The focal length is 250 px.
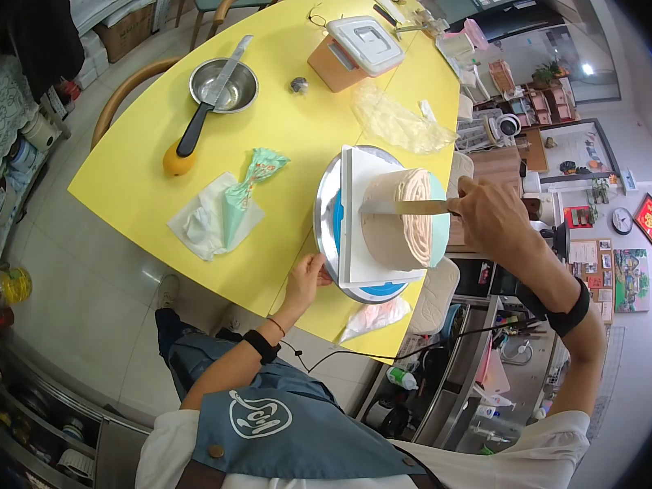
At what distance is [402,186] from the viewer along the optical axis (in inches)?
16.29

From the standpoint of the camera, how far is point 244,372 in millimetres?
313

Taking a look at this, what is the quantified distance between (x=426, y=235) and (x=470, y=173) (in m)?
0.931

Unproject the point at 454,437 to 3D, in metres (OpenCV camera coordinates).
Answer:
(0.934, 1.375, 1.204)

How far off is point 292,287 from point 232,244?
0.495ft

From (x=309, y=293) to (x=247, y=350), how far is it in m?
0.133

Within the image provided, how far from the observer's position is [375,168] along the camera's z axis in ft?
1.661

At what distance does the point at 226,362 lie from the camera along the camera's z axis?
298 millimetres

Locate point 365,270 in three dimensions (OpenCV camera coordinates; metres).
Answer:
(0.074, 0.050, 0.471)

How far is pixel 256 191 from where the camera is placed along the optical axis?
1.660ft

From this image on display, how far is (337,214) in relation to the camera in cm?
45.6

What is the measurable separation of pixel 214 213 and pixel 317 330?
0.367 metres

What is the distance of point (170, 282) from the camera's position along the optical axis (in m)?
0.922

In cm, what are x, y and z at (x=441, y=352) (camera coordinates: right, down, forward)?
(79.1, 73.5, 146.4)

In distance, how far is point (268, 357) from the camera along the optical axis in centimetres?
33.9

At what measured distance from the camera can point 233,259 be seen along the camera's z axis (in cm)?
46.2

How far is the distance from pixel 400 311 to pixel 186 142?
710mm
